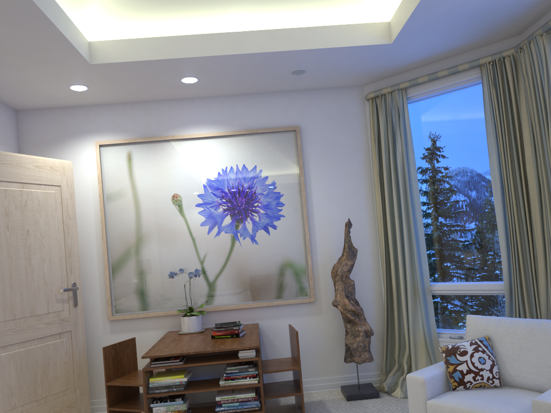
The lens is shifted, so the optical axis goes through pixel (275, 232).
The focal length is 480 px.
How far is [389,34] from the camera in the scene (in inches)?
125

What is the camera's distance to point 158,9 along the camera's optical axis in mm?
3098

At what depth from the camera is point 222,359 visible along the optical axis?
120 inches

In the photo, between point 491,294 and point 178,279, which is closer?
point 491,294

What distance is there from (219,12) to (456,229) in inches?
91.0

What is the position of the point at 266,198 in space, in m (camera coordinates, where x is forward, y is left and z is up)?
(3.94, 0.08, 0.28)

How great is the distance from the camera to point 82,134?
12.8ft

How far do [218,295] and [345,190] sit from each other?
1372mm

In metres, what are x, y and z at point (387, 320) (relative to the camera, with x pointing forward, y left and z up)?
(3.90, -0.92, -0.72)

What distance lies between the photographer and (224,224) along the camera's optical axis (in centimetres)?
392

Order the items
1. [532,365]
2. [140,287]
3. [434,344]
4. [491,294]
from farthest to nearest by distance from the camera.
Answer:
[140,287] → [434,344] → [491,294] → [532,365]

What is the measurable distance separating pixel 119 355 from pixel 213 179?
1.55m

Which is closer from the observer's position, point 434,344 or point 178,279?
point 434,344

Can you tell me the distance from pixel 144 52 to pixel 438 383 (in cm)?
270

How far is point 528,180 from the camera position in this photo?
319cm

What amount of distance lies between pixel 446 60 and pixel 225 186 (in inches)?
76.9

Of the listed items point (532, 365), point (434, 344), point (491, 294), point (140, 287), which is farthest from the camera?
point (140, 287)

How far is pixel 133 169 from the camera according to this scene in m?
3.91

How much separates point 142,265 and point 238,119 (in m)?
1.44

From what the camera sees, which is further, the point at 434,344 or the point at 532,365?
the point at 434,344

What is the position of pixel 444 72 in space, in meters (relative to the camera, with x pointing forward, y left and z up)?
(3.48, -1.23, 1.17)

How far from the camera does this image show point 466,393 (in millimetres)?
2505

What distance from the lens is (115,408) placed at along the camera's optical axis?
3316 millimetres
